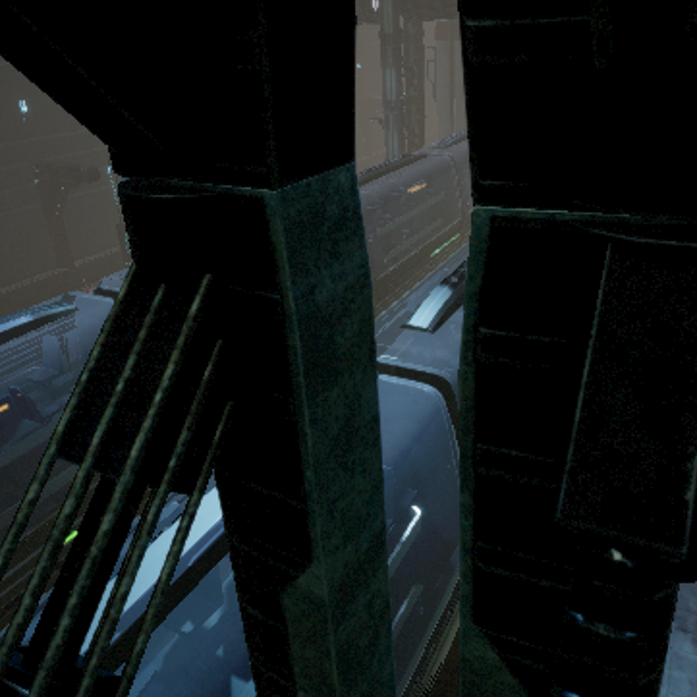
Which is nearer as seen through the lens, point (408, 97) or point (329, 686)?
point (329, 686)

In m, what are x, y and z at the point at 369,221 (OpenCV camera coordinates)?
(0.80, -4.41, 20.64)

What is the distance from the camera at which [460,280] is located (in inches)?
433

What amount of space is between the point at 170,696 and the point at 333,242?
6.81m

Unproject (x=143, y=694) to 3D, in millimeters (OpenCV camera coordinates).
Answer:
(-2023, 3444, 6742)

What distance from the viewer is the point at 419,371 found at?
9117 mm

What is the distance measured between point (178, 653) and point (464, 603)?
661cm

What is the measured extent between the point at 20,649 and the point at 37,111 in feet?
104

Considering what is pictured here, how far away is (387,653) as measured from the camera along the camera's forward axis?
2.14 metres

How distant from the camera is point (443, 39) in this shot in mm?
35868

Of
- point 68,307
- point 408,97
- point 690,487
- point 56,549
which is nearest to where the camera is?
point 690,487

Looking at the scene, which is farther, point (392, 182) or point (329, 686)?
point (392, 182)

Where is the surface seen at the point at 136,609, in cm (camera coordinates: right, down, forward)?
(-166, 205, 528)

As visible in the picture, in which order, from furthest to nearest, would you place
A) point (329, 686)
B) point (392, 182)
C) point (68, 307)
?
point (392, 182)
point (68, 307)
point (329, 686)

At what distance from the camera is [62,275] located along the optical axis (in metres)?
29.3

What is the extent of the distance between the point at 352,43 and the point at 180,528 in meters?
1.15

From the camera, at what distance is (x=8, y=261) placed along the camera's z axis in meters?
28.4

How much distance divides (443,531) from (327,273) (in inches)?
350

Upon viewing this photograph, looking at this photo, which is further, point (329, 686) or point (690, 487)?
point (329, 686)

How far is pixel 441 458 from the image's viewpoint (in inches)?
356

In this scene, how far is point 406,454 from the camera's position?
9.35 metres

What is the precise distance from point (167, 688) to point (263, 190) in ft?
22.8

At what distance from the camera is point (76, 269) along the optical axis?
2990 centimetres
